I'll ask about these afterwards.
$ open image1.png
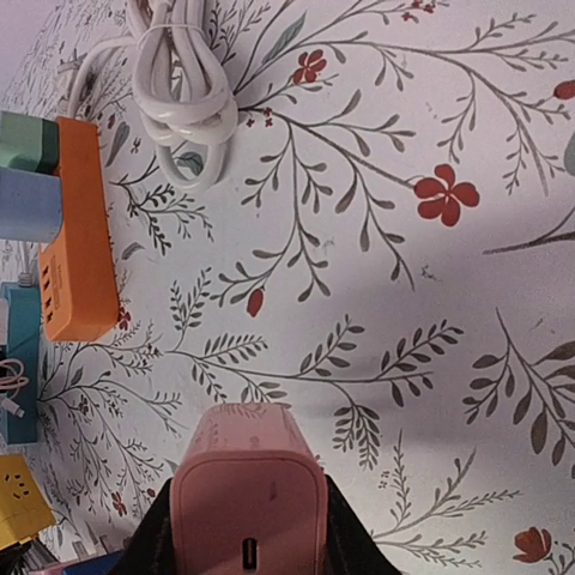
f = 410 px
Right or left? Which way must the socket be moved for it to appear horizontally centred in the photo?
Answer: right
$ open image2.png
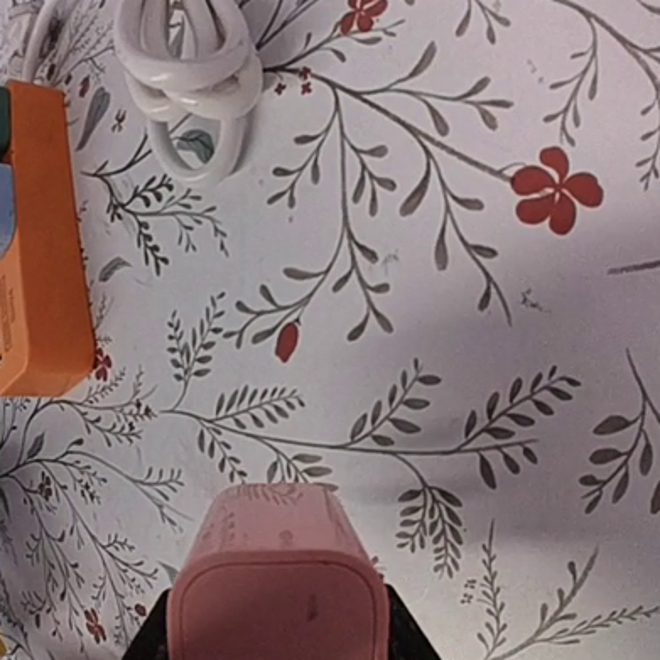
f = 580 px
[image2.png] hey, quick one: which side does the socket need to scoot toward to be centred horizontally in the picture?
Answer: right
